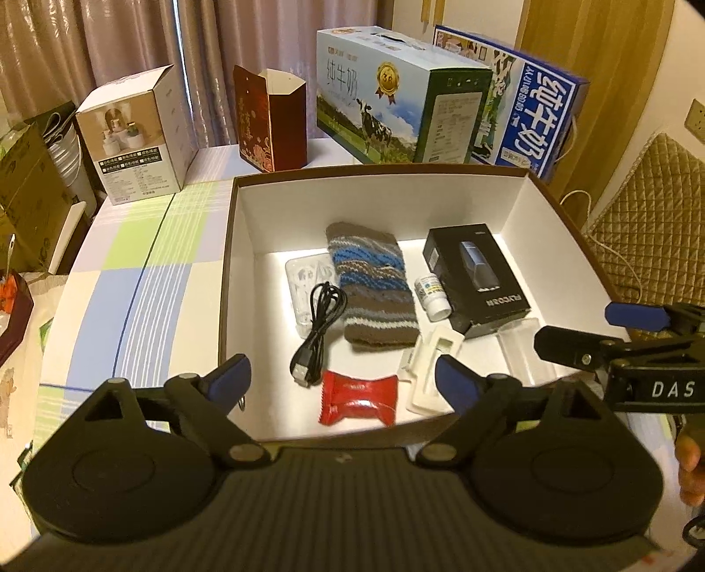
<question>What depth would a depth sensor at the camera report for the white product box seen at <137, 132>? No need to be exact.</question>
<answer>Roughly 35 centimetres</answer>
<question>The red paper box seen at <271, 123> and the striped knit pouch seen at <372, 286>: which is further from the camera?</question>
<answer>The red paper box</answer>
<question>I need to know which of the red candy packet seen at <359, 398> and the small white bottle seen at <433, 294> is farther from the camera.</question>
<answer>The small white bottle</answer>
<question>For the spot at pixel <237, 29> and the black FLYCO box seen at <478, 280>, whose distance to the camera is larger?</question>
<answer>The spot at pixel <237, 29></answer>
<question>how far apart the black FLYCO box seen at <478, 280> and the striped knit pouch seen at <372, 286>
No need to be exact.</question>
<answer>Roughly 11 centimetres</answer>
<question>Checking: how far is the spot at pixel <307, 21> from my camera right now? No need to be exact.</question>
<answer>Roughly 93 centimetres</answer>
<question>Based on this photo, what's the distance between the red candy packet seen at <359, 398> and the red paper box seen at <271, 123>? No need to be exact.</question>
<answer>Roughly 35 centimetres</answer>
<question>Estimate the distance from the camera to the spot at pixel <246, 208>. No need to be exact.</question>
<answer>Roughly 33 centimetres</answer>
